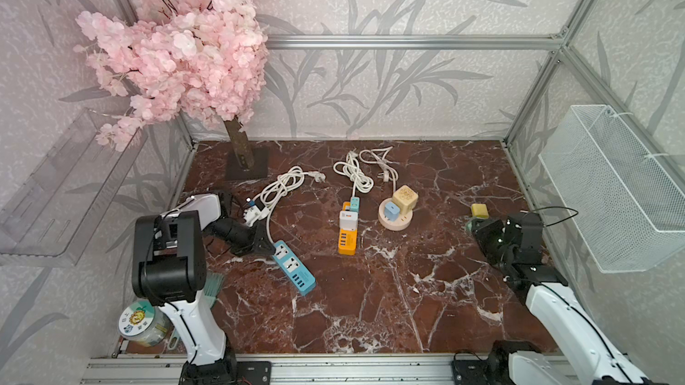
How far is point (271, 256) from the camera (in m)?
0.923
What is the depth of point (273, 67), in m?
1.047
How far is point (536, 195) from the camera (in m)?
1.125
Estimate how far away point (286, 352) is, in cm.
79.4
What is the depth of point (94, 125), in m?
0.791
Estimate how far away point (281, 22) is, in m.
0.936
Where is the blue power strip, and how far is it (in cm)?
(304, 280), 86.9 cm
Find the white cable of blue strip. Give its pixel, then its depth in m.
(291, 179), 1.093 m
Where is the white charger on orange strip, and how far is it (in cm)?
(348, 219), 93.5 cm
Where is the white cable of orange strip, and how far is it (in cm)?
(363, 184), 106.9 cm
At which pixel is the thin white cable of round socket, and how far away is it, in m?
(379, 156), 1.167 m
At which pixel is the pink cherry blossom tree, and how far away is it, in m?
(193, 51), 0.591 m
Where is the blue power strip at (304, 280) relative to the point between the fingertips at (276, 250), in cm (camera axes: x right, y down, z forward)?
8.2, 6.7, -4.3
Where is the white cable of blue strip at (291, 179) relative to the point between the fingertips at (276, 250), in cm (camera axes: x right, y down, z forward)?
1.9, -18.6, 18.1
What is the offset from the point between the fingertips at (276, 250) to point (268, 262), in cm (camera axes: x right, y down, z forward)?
-2.5, 3.9, 1.8
